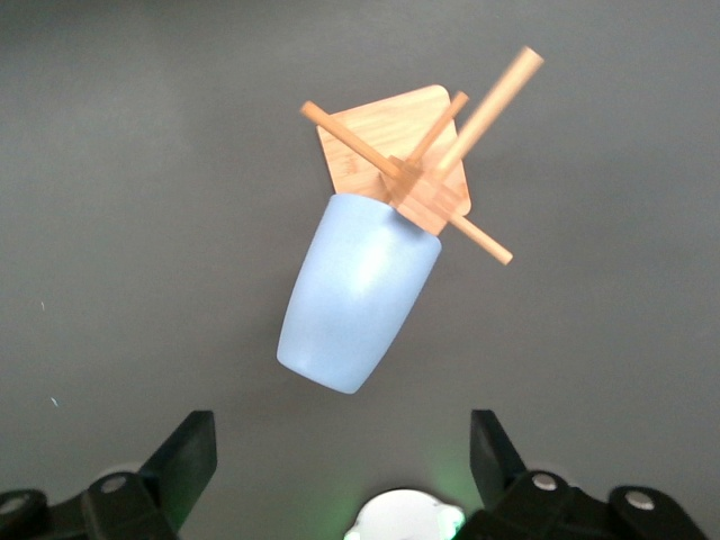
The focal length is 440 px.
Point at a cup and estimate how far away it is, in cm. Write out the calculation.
Location: (368, 263)
Endpoints: (312, 380), (392, 209)
Span in the image = sqrt((392 - 312)^2 + (380 - 209)^2) = 189 px
Physical span ≈ 10.8 cm
Depth = focal length * physical span / span in the image = 440 * 10.8 / 189 = 25.1 cm
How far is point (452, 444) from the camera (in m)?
0.657
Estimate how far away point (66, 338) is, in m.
0.611
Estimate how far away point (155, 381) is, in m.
0.629
